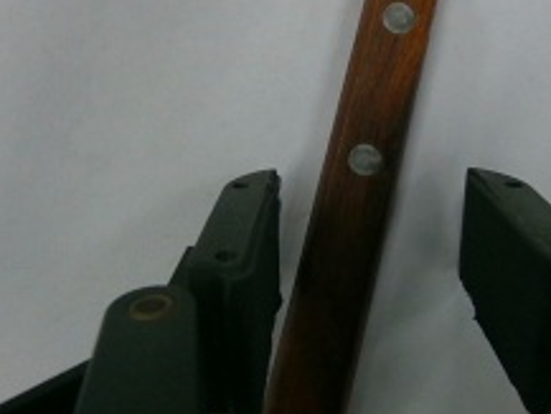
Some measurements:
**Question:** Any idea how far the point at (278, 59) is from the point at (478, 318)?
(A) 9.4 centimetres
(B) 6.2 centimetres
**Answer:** B

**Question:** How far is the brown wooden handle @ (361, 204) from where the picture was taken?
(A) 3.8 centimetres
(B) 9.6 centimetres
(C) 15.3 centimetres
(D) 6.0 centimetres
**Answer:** B

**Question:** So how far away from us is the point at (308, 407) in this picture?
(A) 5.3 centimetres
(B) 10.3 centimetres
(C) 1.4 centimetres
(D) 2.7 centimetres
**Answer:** B

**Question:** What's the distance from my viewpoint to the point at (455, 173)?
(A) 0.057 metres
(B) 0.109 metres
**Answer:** B

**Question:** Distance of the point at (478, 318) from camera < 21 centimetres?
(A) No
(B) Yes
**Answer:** B

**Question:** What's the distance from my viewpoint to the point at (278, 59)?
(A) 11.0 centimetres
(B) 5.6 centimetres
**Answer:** A

